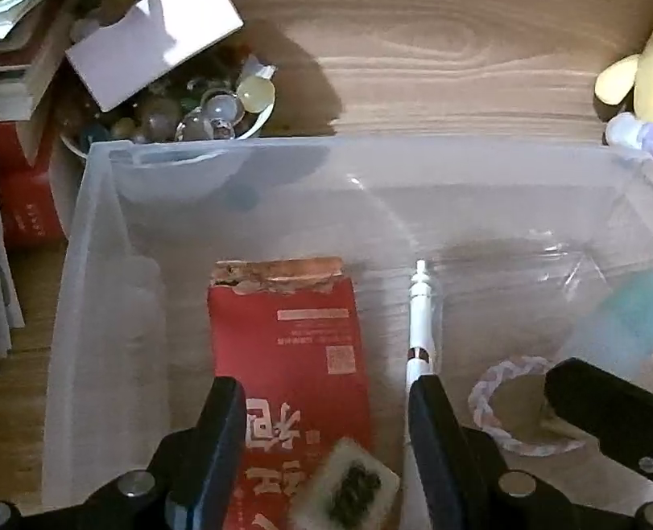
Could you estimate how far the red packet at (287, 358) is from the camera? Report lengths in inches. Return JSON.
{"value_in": 6.8}
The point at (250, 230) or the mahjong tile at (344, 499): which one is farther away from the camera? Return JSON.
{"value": "point at (250, 230)"}
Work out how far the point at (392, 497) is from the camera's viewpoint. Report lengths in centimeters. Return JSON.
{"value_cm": 14.8}
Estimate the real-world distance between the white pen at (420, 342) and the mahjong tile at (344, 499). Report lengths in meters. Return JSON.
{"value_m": 0.078}
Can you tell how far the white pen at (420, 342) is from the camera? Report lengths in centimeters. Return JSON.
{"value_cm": 19.6}
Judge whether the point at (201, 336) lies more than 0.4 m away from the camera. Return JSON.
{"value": false}
